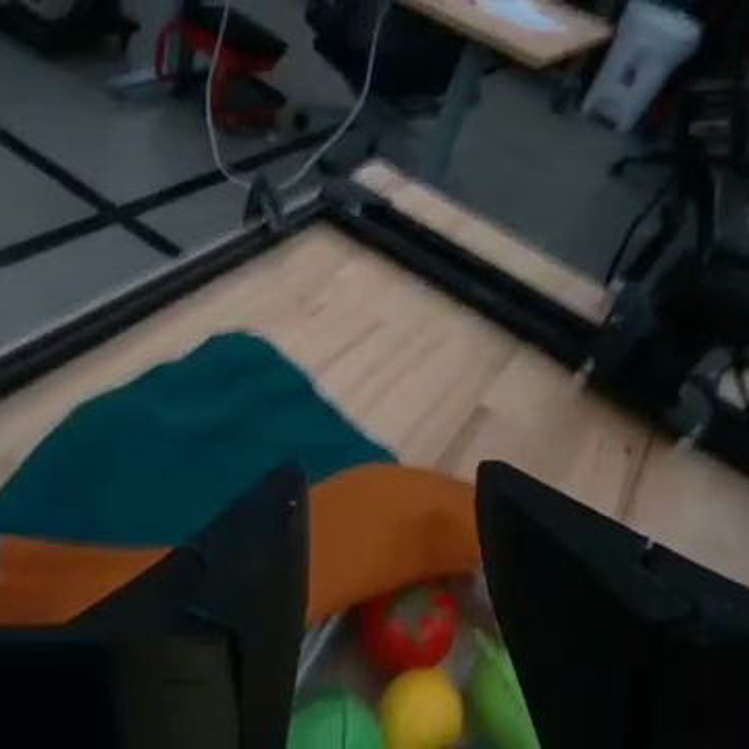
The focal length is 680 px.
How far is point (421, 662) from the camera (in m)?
0.351
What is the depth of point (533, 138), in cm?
369.7
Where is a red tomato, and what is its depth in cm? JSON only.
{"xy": [408, 621], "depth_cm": 35.6}
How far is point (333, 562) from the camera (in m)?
0.338
